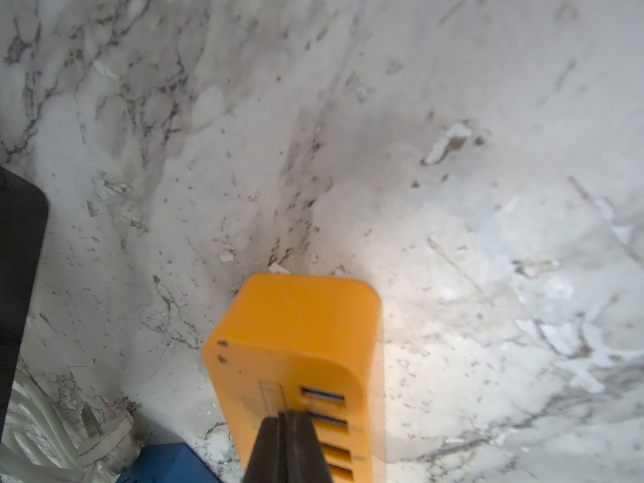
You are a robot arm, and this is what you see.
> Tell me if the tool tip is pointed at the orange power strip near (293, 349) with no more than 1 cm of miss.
nope
